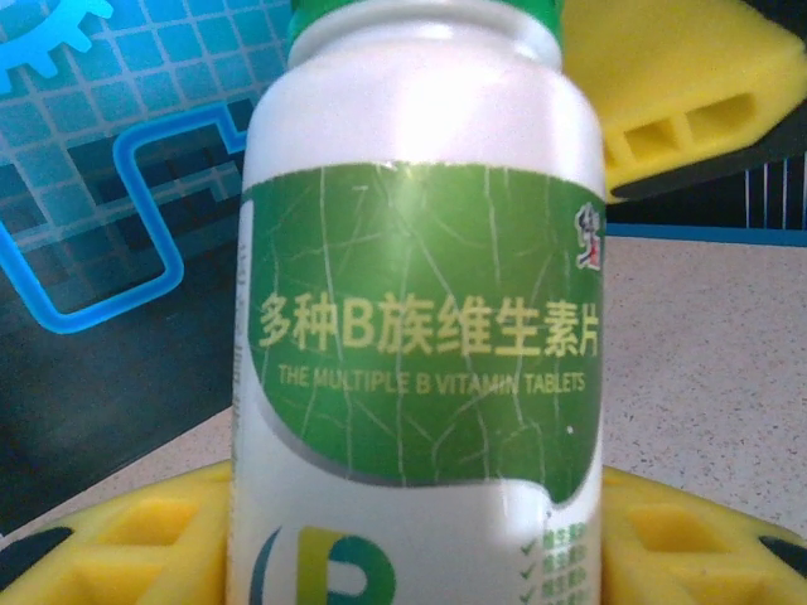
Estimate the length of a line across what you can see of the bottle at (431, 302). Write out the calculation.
Real size ~ 4.1 cm
Opposite edges: (237, 300), (601, 305)
Size in the image = sqrt((601 - 237)**2 + (305 - 300)**2) = 364 px
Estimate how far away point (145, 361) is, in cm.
48.2
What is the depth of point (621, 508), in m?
0.069
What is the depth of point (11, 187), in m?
0.407
